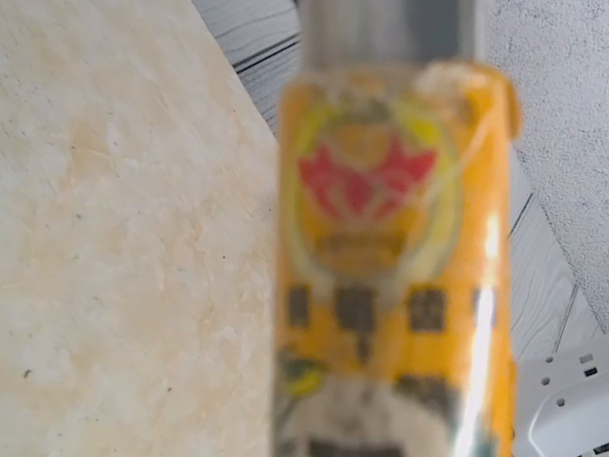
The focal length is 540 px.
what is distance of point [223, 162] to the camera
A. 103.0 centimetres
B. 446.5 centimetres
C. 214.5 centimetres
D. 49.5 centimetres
D
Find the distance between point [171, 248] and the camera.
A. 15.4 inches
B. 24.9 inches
A
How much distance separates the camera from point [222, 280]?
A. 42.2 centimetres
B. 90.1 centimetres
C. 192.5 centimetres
A
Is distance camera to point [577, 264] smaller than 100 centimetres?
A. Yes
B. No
A
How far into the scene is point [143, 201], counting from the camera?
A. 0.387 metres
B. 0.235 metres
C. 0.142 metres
A
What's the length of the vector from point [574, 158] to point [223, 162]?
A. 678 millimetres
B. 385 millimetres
B
